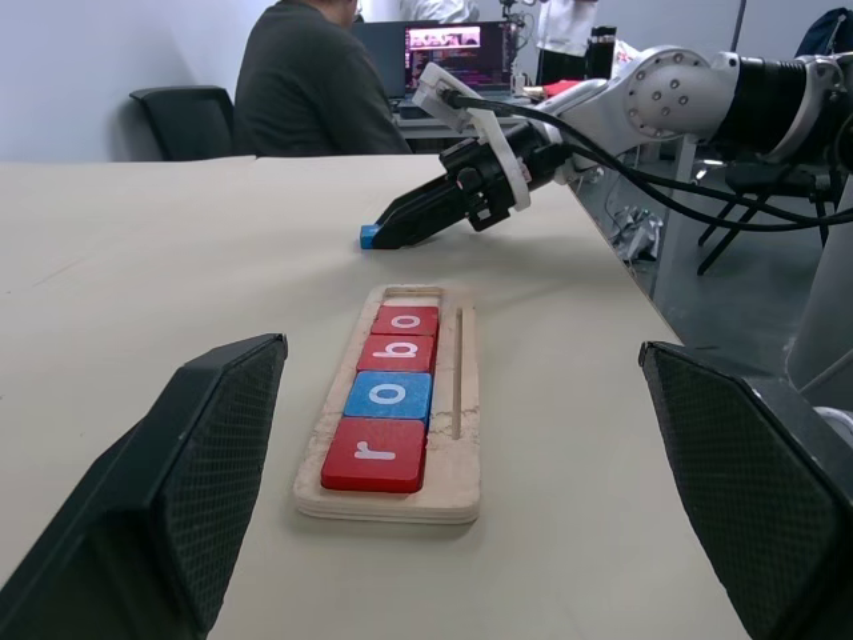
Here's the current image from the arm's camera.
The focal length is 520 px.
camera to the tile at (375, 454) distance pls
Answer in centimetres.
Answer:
16.8
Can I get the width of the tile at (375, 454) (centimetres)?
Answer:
3.1
